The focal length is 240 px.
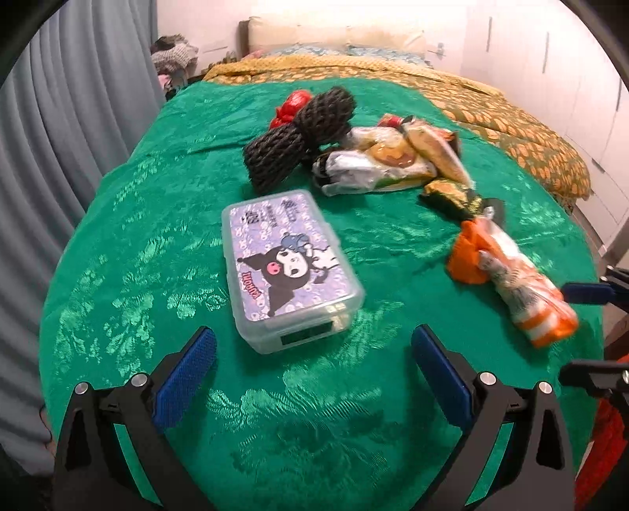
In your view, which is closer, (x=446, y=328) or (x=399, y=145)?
(x=446, y=328)

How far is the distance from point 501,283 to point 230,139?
1.129 feet

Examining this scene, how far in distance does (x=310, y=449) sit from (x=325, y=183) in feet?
0.59

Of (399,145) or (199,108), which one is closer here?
(399,145)

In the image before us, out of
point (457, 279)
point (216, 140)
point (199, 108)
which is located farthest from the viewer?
point (199, 108)

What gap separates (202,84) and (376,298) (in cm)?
71.5

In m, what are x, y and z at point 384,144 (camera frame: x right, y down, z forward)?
(0.065, -0.111, 0.199)

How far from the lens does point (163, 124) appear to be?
36.7 cm

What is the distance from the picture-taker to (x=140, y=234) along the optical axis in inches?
7.07

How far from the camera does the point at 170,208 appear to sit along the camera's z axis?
0.20m

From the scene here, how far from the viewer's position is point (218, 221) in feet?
0.60

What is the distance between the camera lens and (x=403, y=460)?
8.1 cm

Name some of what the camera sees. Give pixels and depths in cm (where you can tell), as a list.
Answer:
- red wrapper (291, 106): 28.5 cm
- black foam net (299, 134)
- yellow patterned spread (511, 118)
- cartoon sticker (289, 267): 11.5 cm
- crumpled orange-and-white plastic bag (507, 283): 11.7 cm
- green cloth (157, 236): 17.8 cm

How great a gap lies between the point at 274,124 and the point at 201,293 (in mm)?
241

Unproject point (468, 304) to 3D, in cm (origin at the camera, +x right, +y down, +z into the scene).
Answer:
(10.1, 2.7, 13.2)

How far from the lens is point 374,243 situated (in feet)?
0.54

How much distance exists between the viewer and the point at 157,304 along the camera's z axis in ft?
0.45

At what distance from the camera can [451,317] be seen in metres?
0.13
